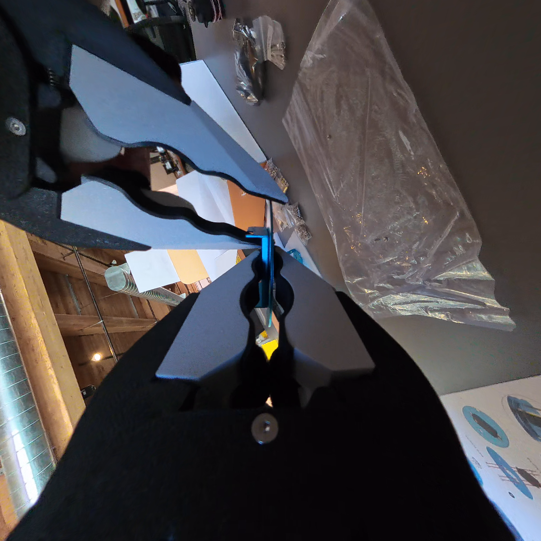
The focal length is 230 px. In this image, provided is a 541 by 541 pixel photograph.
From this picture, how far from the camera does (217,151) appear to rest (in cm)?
10.5

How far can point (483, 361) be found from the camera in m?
0.205

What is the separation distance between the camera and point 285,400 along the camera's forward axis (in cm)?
9.8

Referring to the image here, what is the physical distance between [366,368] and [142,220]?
0.390ft

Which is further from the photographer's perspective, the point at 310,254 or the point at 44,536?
the point at 310,254

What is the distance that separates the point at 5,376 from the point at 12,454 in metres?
0.589

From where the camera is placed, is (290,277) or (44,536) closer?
(44,536)

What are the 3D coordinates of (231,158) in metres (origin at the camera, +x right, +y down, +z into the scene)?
(-0.019, -0.053, 0.108)

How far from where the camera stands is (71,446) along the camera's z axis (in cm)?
5.0

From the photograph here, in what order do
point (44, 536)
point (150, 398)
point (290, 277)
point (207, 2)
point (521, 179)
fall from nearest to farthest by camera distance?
point (44, 536)
point (150, 398)
point (290, 277)
point (521, 179)
point (207, 2)

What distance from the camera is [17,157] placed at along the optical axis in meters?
0.090

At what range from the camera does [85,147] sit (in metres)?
0.105

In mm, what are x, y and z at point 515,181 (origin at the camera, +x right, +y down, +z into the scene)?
(146, -53, 135)

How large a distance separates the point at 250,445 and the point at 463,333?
247 mm

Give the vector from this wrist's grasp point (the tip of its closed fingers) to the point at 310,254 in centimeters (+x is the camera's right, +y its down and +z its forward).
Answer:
(7.9, -1.8, 29.2)

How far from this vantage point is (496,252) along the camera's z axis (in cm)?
15.9

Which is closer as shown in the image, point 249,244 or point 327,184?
point 249,244

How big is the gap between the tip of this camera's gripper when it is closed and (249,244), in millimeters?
20

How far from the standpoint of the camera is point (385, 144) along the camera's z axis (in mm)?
200

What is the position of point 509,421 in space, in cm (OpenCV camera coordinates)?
(21.7, 13.7, 20.6)

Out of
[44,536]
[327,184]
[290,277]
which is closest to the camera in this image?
[44,536]

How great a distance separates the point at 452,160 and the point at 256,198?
40.2 cm

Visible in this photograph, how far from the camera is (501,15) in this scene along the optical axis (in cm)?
11.3

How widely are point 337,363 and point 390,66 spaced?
0.219 meters

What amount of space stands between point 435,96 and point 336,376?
0.639ft

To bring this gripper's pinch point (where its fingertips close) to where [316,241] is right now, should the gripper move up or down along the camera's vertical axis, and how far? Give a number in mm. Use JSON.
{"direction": "up", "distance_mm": 36}

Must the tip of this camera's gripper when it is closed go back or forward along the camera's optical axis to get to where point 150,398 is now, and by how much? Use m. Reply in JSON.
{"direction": "back", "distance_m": 0.094}
